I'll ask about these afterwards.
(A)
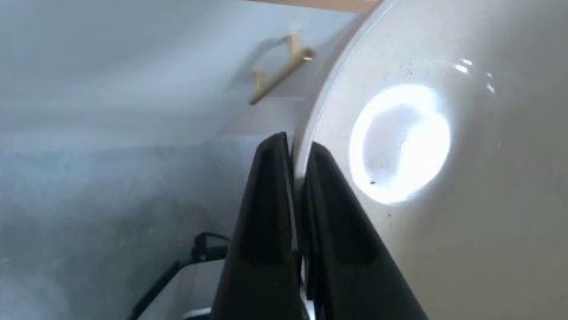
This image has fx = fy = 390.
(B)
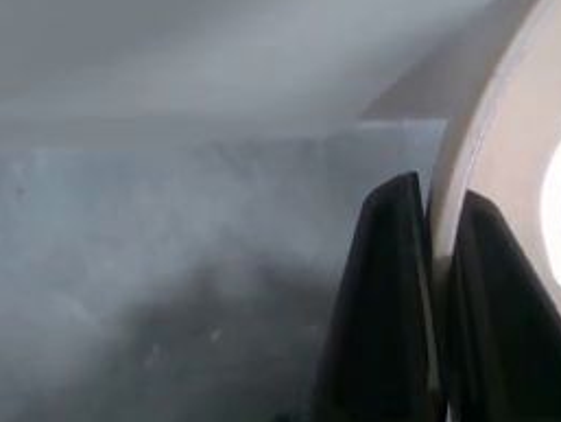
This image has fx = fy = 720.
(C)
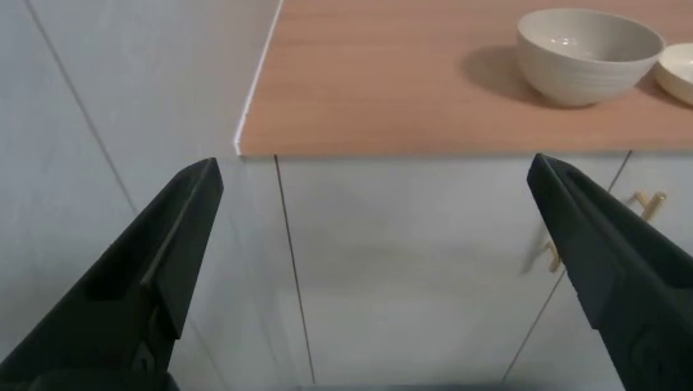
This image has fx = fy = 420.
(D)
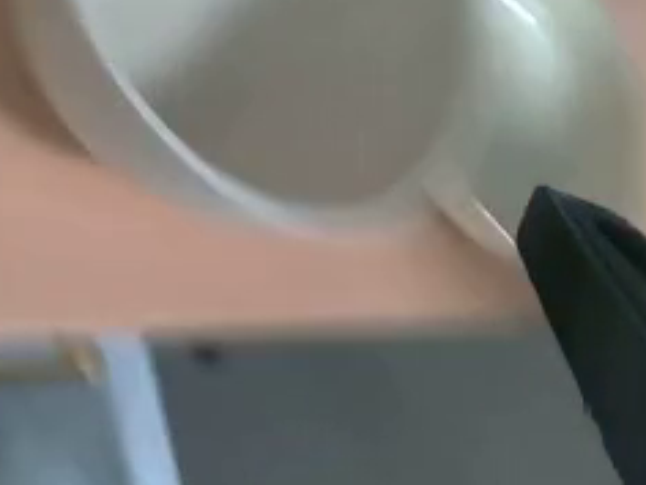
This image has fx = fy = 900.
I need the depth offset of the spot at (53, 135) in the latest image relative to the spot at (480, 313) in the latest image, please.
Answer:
Approximately -0.122 meters
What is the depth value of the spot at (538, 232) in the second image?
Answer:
Approximately 0.156 meters
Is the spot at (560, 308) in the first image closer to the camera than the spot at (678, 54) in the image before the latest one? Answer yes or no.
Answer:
Yes
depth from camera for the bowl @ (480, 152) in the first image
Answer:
Approximately 0.172 meters
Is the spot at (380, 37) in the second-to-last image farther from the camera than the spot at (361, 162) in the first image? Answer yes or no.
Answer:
Yes
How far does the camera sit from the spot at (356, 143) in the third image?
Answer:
Approximately 0.403 meters
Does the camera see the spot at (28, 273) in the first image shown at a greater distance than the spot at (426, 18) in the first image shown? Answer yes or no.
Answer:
Yes
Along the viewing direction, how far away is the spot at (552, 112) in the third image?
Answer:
Approximately 0.445 meters
